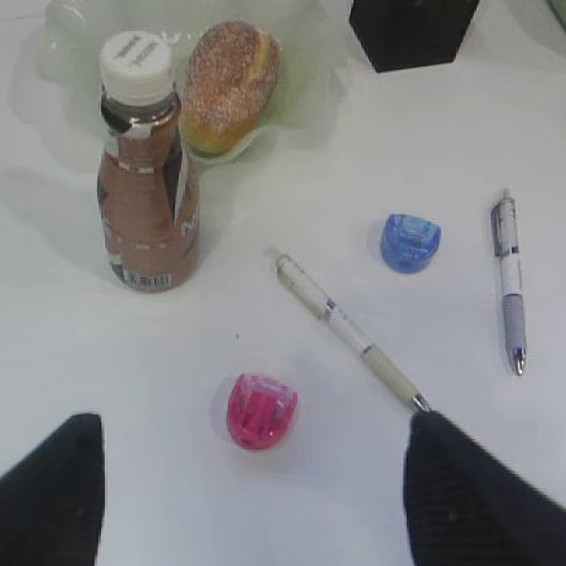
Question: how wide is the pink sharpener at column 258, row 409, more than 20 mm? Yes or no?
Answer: yes

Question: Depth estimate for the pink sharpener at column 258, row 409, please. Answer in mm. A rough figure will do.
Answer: 354

